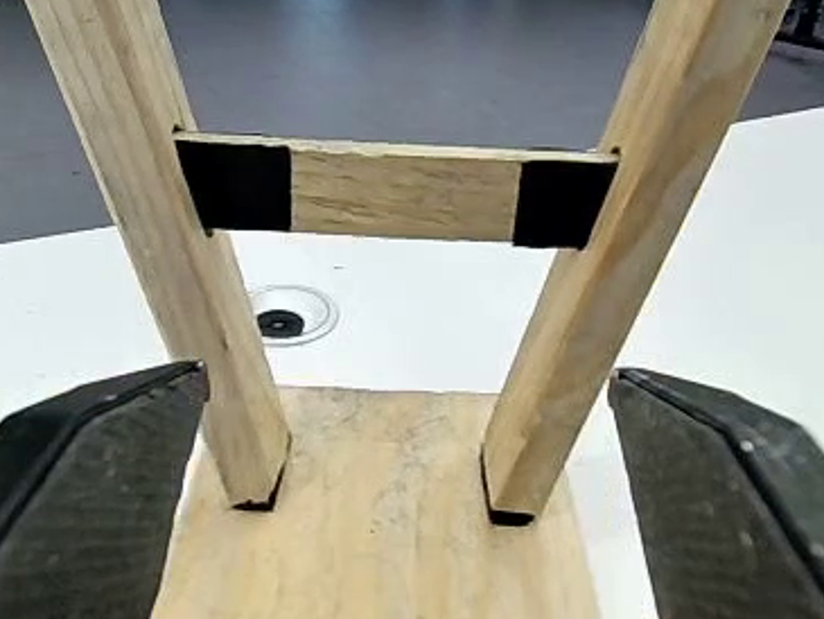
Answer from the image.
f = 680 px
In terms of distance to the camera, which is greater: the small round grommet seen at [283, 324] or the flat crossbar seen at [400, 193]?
The more distant is the small round grommet.

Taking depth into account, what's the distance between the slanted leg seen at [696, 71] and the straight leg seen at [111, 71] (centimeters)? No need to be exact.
That's roughly 12 centimeters.

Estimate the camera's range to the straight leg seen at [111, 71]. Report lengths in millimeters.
The depth is 139 millimeters.

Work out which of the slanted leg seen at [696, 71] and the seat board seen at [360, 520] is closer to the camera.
The slanted leg is in front.

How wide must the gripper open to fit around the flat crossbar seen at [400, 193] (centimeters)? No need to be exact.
Maybe 2 centimeters.

